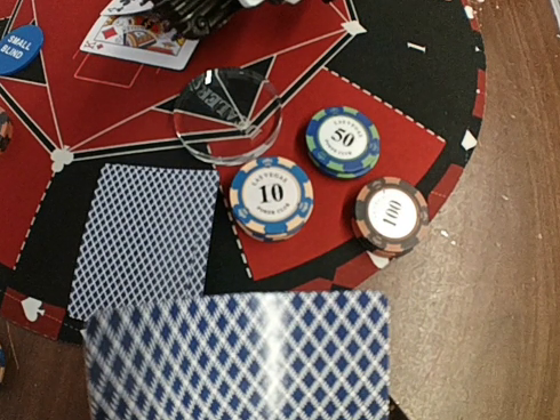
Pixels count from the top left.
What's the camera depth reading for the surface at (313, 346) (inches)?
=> 2.5 in
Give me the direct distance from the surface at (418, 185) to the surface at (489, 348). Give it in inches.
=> 3.9 in
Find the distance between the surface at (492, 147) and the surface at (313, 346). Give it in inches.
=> 8.3 in
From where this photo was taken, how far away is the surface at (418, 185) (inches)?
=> 8.0 in
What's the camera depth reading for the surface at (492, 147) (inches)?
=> 8.6 in
